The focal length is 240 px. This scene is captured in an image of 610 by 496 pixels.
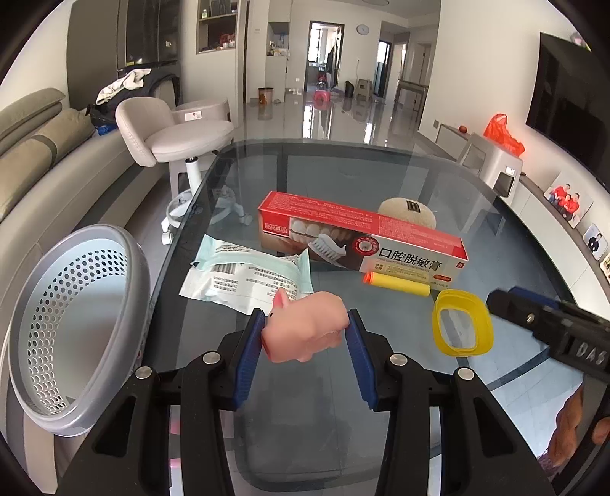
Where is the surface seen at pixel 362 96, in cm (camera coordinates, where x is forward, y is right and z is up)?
(434.7, 131.9, 363.2)

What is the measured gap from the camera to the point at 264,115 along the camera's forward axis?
2.771 metres

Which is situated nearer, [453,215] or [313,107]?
[453,215]

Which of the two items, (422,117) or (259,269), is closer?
(259,269)

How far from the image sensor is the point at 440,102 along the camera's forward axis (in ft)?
5.794

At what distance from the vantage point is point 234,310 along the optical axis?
203mm

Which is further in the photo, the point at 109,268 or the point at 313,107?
the point at 313,107

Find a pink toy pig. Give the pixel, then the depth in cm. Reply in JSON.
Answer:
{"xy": [305, 328], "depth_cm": 10.1}

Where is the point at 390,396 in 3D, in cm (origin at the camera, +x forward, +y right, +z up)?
(6.1, 2.8, -4.5)

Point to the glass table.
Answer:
[381,172]

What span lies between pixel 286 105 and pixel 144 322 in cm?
408.7

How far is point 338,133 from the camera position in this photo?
239.7cm

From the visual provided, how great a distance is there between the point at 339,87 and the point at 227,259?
5.820 m

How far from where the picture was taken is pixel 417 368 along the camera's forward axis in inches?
2.68

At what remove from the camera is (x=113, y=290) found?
0.910 feet

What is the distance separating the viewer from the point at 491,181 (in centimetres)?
85.6

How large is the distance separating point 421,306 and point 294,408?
15.3cm

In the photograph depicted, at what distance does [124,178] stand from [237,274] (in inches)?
32.66

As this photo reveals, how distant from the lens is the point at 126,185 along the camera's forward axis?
0.662m
